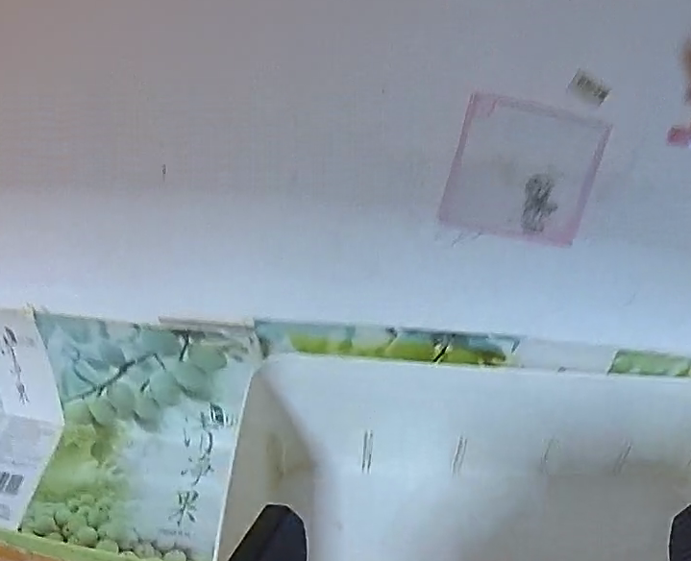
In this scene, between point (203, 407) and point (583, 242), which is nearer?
point (583, 242)

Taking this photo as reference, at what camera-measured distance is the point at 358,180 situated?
11.47 inches

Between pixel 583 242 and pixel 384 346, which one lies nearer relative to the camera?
pixel 583 242

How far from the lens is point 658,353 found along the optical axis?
0.32 m

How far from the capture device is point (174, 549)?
31.2 centimetres

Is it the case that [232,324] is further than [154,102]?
Yes

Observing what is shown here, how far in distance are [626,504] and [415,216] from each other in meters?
0.24

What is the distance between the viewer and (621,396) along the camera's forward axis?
331 mm

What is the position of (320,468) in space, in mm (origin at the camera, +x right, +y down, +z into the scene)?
(-19, 118, 363)

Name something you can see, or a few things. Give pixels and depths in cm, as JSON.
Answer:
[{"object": "green printed sheet", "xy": [95, 456], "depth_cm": 36.8}]

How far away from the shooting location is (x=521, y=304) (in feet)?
1.04

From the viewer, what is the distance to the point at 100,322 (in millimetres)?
343

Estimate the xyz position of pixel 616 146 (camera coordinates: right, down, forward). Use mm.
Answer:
(131, -71, 267)

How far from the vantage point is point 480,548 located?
1.040 ft

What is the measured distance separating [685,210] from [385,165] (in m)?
0.16

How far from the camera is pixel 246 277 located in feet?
1.06

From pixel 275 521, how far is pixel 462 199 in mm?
217

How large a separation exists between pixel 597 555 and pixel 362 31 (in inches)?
12.76
